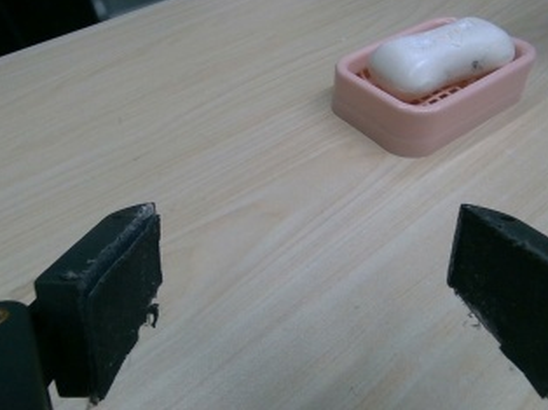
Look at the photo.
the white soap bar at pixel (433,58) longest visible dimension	9.2 cm
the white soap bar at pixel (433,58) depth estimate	23.0 cm
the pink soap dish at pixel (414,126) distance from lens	23.1 cm
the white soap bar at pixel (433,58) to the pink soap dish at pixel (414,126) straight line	4.3 cm
